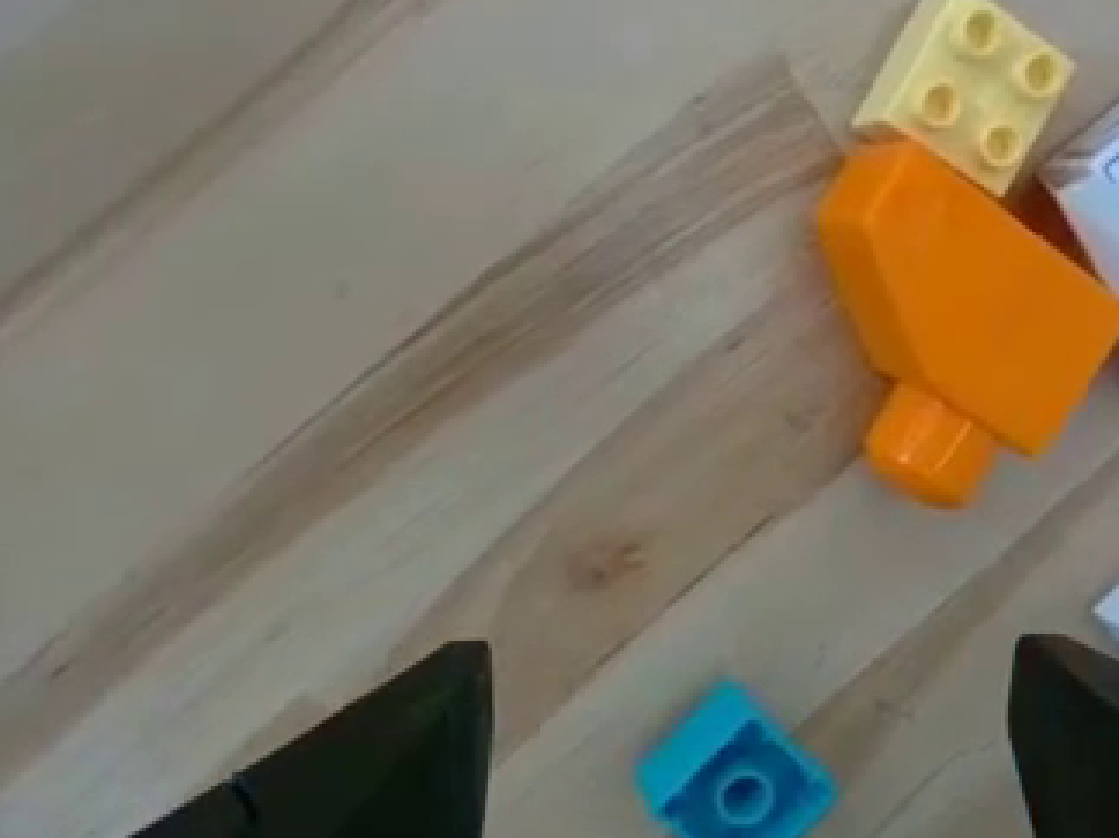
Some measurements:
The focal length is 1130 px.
Operator: If the image were flipped horizontally, which would be further left, the small blue block seen at x=739, y=791 or the orange block seen at x=985, y=320? Return JSON.
Robot: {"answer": "the orange block"}
Operator: Suppose the image is cut in two down the middle and only the left piece is saved. Is the orange block seen at x=985, y=320 in the saved piece? Return JSON.
Robot: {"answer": "no"}
Operator: Which half of the picture (left or right) would you mask so that the small blue block seen at x=739, y=791 stays visible? Return JSON.
Robot: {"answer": "left"}
